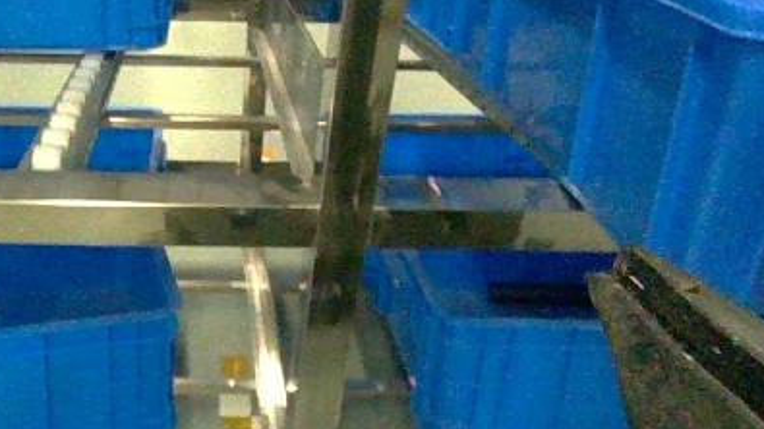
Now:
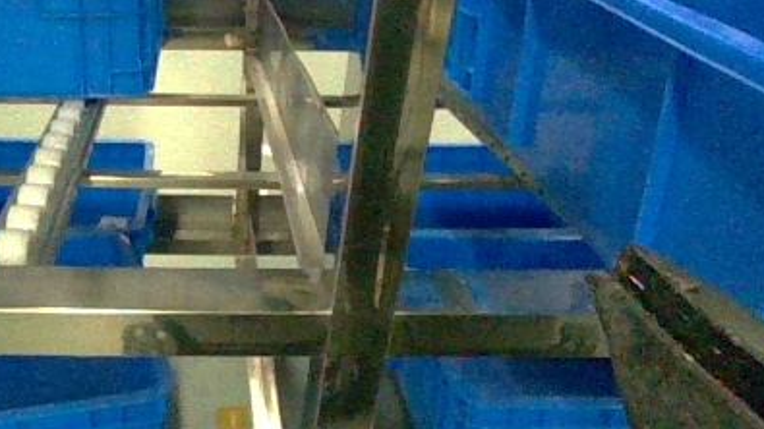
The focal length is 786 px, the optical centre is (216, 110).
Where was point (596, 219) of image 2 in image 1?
[548, 135]
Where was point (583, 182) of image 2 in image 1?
[538, 107]
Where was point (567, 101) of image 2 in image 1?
[527, 40]
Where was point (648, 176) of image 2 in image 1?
[584, 89]
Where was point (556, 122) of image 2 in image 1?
[518, 60]
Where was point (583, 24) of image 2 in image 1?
out of view
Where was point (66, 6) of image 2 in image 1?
out of view
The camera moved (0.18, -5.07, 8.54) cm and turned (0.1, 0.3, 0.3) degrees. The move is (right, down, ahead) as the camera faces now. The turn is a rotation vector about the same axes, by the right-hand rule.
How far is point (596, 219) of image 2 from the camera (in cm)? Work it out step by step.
Same point in image 1: (548, 135)
Lens distortion: small
Corrected for the turn = (548, 135) rotated by (-0.1, -0.3, -0.3) degrees = (543, 135)
Parallax in y = 135 - 219 = -84 px
Pixels from centre = 135 - 110 = 25 px
Depth = (focal length * move down - pixels from centre * move ahead) / parallax = (786 * (-5.07) - 25 * 8.54) / (-84) = (-3985.02 - 213.5) / (-84) = -4198.52 / (-84) = 50.0 cm
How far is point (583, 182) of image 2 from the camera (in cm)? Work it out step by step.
Same point in image 1: (538, 107)
Lens distortion: small
Corrected for the turn = (538, 107) rotated by (-0.1, -0.3, -0.3) degrees = (533, 107)
Parallax in y = 107 - 182 = -75 px
Pixels from centre = 107 - 110 = -3 px
Depth = (focal length * move down - pixels from centre * move ahead) / parallax = (786 * (-5.07) - (-3) * 8.54) / (-75) = (-3985.02 - (-25.62)) / (-75) = -3959.4 / (-75) = 52.8 cm
